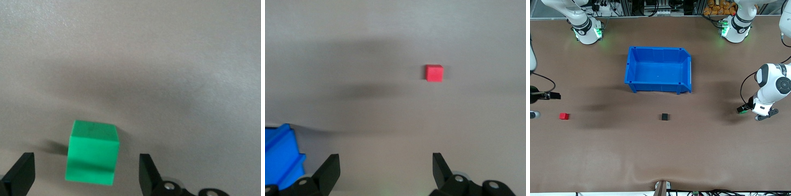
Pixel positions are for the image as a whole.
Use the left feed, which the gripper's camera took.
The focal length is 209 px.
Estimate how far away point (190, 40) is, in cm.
15.2
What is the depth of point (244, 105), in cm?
16.1
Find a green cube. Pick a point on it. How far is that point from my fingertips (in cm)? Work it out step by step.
Where the fingertips would meet: at (86, 169), depth ≈ 16.4 cm
Green cube: at (92, 153), depth ≈ 13.6 cm
Forward = object depth − fingertip depth = 13.6 − 16.4 = -2.8 cm
Right of the fingertips ≈ 0.5 cm
Down from the fingertips ≈ -2.1 cm
Total distance = √(forward² + right² + down²) = √((-2.8)² + 0.5² + (-2.1)²) = 3.5 cm
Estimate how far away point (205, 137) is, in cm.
16.6
